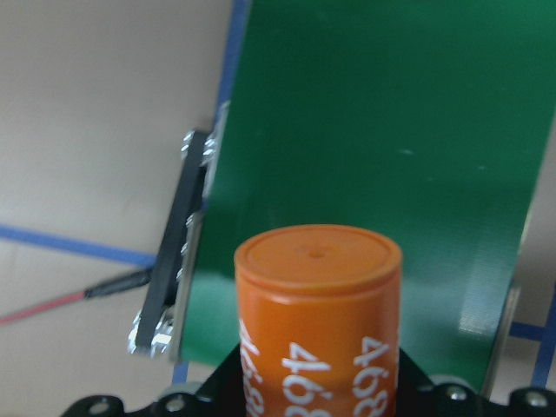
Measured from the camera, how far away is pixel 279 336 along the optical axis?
0.101m

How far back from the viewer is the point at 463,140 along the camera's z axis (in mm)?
185

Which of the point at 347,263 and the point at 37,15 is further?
the point at 37,15

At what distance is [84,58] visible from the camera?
0.887 feet

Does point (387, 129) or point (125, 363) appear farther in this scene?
point (125, 363)

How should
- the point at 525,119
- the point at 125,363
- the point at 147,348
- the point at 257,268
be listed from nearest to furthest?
the point at 257,268, the point at 525,119, the point at 147,348, the point at 125,363

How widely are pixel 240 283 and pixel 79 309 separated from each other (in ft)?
0.746

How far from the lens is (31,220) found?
0.283m

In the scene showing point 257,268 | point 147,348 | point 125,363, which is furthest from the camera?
point 125,363

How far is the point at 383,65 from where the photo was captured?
18.7 centimetres

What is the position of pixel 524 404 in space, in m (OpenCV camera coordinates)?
(0.059, 0.047, 0.097)

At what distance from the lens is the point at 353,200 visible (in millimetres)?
192

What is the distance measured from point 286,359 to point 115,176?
0.217 m

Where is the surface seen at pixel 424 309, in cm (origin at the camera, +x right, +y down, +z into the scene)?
(6.9, 4.8, 19.2)

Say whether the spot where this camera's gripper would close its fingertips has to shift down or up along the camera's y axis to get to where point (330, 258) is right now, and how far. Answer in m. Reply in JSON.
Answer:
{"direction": "up", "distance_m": 0.044}

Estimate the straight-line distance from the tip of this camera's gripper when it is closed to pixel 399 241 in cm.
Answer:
6.9

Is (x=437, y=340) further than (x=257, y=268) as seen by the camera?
Yes

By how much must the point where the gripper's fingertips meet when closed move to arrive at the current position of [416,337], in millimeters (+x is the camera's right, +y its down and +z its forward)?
(53, 4, 34)

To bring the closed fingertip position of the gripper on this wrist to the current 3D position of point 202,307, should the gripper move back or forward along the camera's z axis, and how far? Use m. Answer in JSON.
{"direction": "forward", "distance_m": 0.043}

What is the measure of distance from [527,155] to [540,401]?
0.122m

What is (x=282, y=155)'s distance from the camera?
194 millimetres

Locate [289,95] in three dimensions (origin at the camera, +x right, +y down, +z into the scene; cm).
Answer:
(0.4, -5.5, 19.2)

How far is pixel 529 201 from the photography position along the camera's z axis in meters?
0.184

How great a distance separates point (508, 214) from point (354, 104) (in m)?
0.087

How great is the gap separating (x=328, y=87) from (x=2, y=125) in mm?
234

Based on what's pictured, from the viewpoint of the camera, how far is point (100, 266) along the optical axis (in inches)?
11.11

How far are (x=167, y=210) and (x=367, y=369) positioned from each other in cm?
20.3
